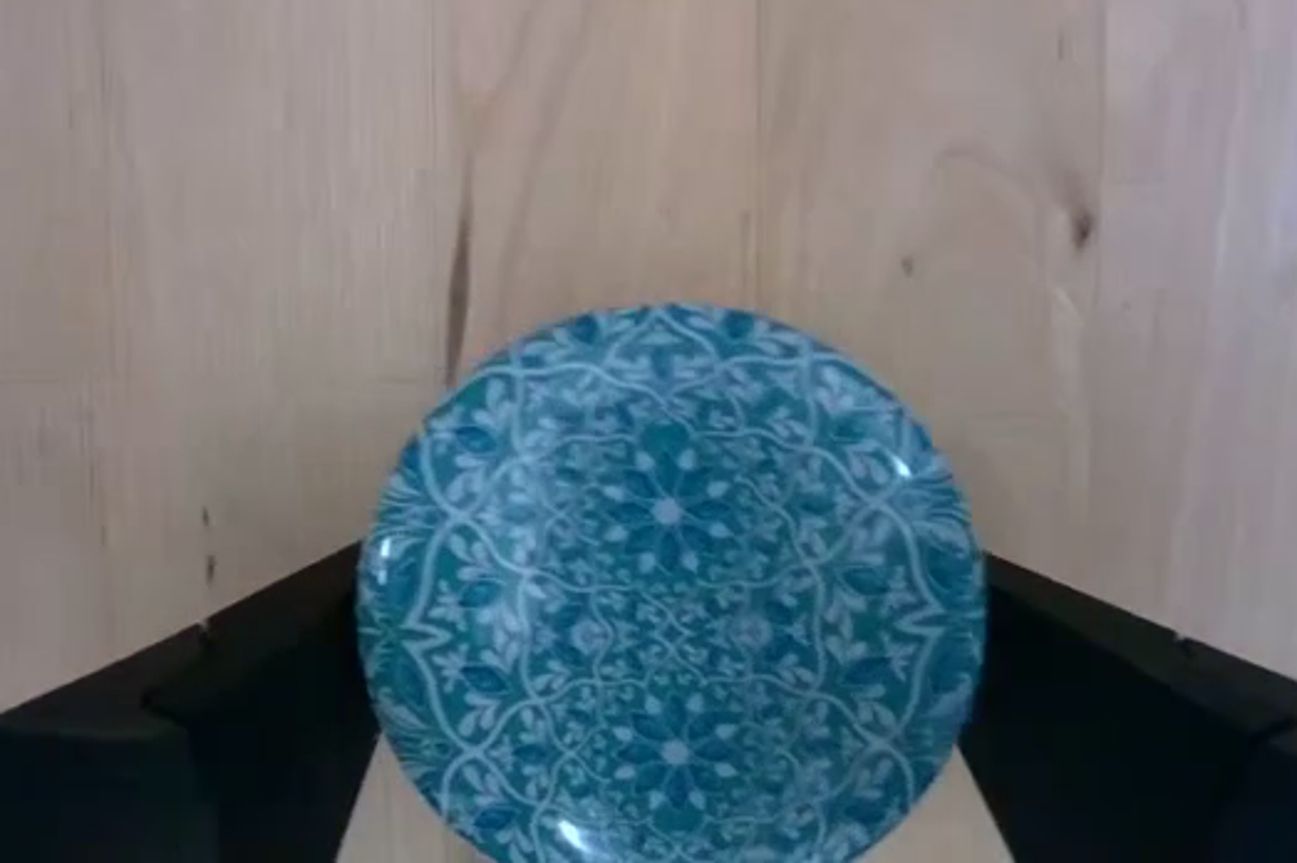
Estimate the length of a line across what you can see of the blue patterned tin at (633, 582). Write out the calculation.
Real size ≈ 6.2 cm
Edge pixels: (358, 582), (983, 582)
Apparent size = 983 - 358 = 625 px
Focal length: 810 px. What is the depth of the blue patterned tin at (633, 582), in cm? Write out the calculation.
Depth = focal length × real size / apparent size = 810 × 6.2 / 625 = 8.0 cm
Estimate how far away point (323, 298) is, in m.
0.120
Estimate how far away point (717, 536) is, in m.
0.080
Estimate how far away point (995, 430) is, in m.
0.118
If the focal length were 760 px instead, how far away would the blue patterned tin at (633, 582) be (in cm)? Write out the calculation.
Depth = focal length × real size / apparent size = 760 × 6.2 / 625 = 7.5 cm
